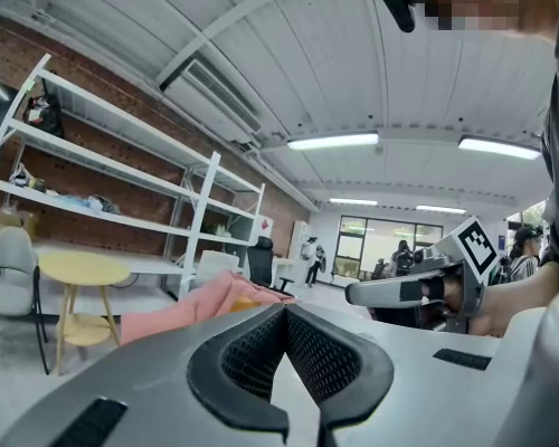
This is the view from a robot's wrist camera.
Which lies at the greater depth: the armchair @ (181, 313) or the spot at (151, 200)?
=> spot at (151, 200)
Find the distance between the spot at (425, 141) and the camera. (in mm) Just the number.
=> 1604
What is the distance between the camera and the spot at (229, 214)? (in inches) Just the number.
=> 115.4
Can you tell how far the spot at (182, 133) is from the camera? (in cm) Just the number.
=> 206.6
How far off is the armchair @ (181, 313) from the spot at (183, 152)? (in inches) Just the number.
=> 62.9
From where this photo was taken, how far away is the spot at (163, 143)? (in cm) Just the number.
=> 145.9
